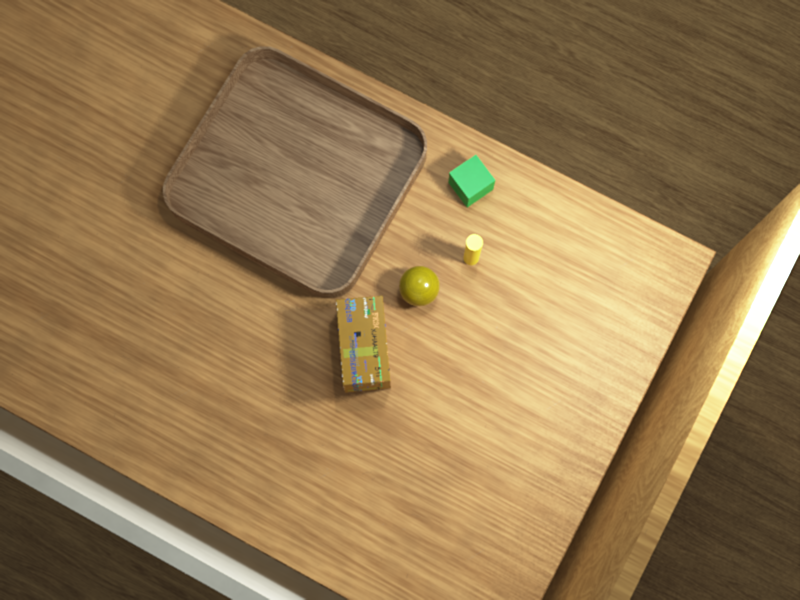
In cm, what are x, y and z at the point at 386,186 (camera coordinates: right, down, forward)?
(-1.9, -16.4, 184.1)

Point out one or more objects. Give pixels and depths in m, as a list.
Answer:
- tray [296, 171]: 1.846 m
- box [363, 344]: 1.722 m

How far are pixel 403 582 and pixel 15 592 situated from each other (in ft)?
3.32

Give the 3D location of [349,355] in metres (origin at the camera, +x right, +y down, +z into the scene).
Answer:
(-0.068, 0.075, 1.719)

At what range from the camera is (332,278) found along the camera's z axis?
5.948 feet

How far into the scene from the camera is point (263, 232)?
1.83 metres

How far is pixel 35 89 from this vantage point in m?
1.88

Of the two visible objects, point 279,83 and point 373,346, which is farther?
point 279,83

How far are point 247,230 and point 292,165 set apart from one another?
0.380 ft

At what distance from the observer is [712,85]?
261.4cm

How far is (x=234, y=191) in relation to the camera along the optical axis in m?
1.84

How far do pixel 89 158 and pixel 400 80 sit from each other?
3.021 feet

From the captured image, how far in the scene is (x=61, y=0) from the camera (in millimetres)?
1905

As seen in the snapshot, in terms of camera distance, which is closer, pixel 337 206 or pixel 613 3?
pixel 337 206

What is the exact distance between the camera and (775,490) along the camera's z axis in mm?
2444

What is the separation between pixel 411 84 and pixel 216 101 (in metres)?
0.85

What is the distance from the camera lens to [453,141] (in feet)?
6.10
